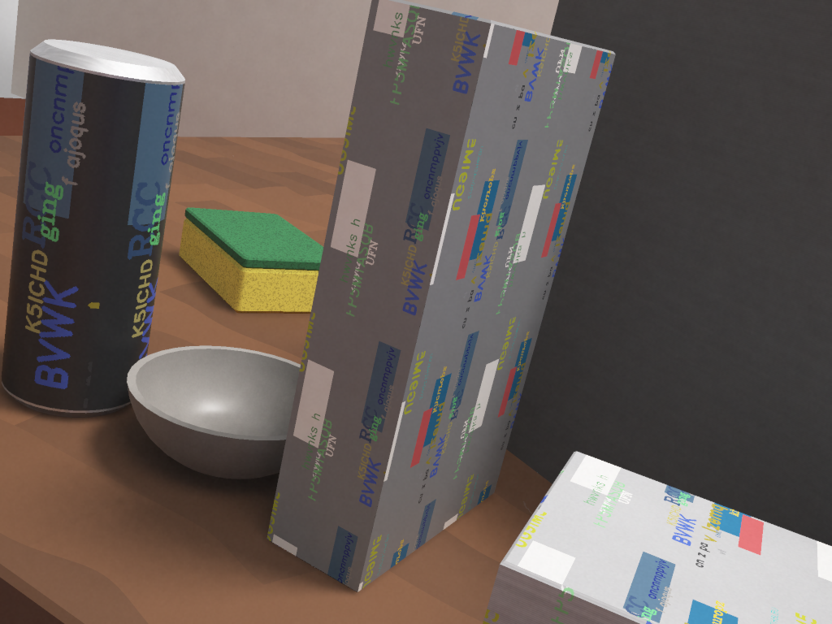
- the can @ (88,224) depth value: 32.2 cm
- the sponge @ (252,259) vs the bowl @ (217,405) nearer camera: The bowl
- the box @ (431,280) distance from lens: 25.3 cm
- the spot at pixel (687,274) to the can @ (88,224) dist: 21.3 cm
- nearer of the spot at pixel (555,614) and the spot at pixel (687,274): The spot at pixel (555,614)
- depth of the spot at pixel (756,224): 30.8 cm
